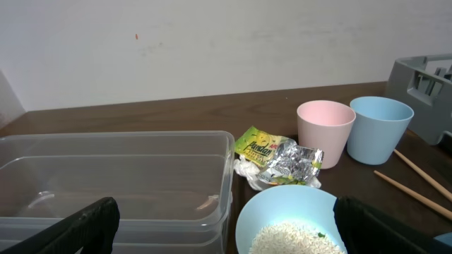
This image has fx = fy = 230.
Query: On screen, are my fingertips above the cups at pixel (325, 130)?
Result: No.
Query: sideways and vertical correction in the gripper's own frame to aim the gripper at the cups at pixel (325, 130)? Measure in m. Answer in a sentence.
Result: In gripper coordinates, pointing the fingers straight at the cups at pixel (325, 130) calls for a shift of 0.124 metres right and 0.059 metres down.
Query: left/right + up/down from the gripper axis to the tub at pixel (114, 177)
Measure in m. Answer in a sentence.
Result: To line the gripper up with the tub at pixel (114, 177) in its own frame, it should move 0.160 metres left and 0.133 metres down.
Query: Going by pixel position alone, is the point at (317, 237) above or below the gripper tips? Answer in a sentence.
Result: In the picture, the point at (317, 237) is below the gripper tips.
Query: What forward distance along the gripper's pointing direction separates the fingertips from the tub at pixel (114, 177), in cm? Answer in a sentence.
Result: Depth-wise, along the approach, the tub at pixel (114, 177) lies in front of the fingers by 18.6 centimetres.
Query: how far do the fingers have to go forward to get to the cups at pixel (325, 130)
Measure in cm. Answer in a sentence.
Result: Ignoring sideways offset, the cups at pixel (325, 130) is ahead of the fingertips along the approach axis by 18.8 centimetres.
